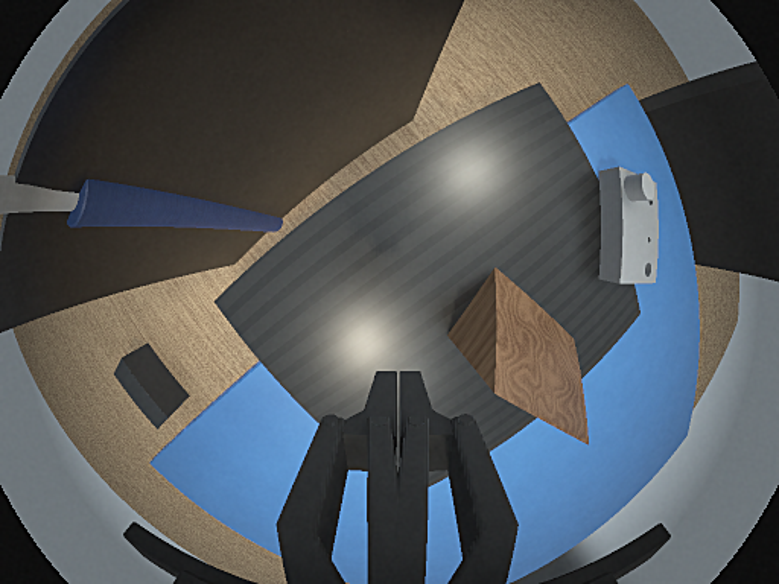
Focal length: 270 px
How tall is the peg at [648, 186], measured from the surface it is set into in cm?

2.8

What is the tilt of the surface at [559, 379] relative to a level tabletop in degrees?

53

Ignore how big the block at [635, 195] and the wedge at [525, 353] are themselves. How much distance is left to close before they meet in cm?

8.0

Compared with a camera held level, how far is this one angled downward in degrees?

78

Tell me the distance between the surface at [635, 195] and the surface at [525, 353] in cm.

22.8

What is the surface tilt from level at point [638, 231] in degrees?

0

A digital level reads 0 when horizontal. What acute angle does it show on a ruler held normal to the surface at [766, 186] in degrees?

0

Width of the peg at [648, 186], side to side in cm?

3.1

